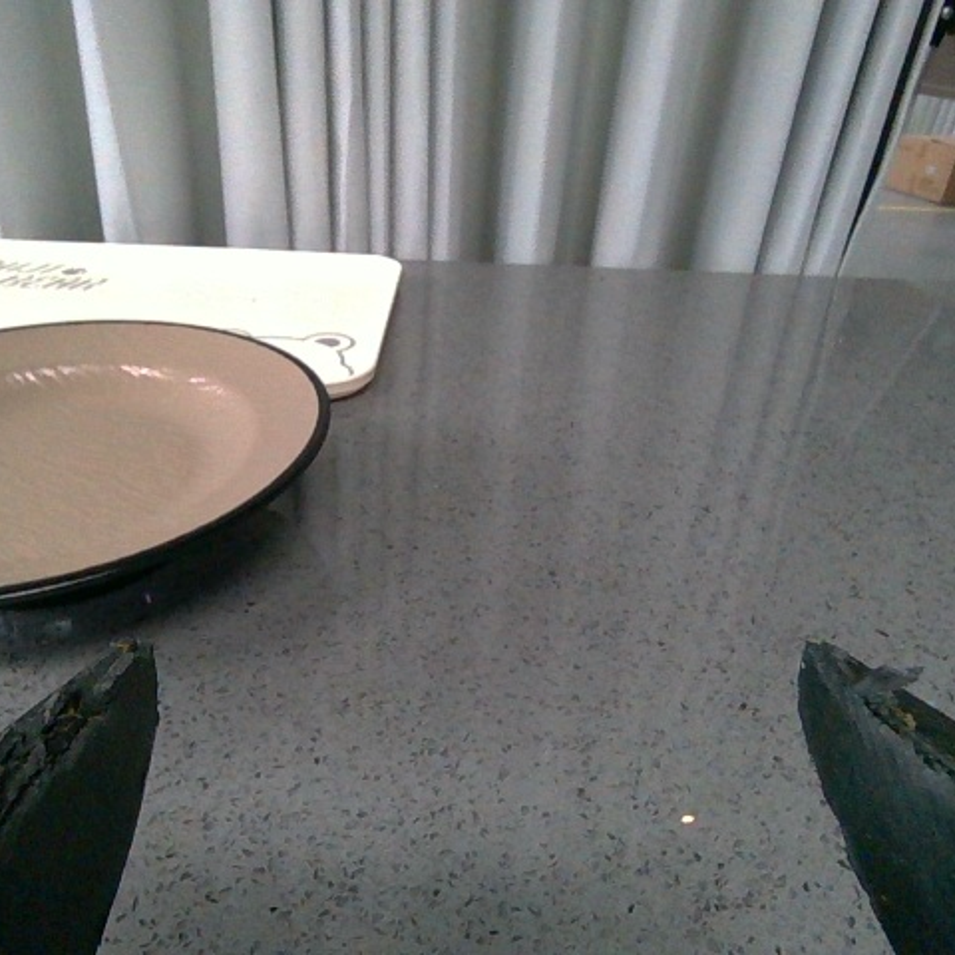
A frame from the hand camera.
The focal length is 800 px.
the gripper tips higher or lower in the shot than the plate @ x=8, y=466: lower
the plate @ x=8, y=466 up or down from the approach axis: down
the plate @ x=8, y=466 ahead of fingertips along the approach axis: 21.6 centimeters
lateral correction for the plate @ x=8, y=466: left
